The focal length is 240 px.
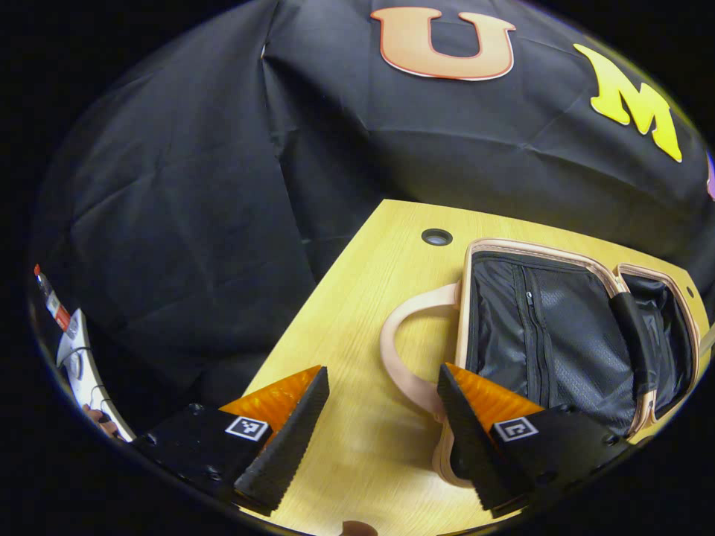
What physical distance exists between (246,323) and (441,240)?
1.740 feet

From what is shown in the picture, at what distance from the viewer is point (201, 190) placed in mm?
384

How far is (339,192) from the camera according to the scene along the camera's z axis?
1.686ft

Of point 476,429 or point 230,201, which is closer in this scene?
point 476,429

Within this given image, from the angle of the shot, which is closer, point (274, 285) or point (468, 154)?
point (468, 154)

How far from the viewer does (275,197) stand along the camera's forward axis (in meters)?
0.482

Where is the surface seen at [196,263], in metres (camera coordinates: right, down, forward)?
(-0.367, -0.012, 0.446)

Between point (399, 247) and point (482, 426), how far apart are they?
296 millimetres

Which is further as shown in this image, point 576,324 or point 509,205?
point 509,205

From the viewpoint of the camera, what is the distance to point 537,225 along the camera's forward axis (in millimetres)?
375

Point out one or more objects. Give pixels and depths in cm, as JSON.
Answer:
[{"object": "small pink suitcase", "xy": [570, 327], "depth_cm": 15.1}, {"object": "wooden table", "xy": [363, 312], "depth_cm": 24.2}]

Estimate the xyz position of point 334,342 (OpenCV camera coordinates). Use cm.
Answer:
(-2.3, 8.0, 21.4)

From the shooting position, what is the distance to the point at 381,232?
1.235 ft

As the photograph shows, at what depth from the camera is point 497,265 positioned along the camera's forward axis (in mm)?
226

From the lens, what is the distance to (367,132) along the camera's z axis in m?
0.396

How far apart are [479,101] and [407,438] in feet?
1.753

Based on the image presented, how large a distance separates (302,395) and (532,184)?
0.505 meters

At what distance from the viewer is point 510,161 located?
1.080ft
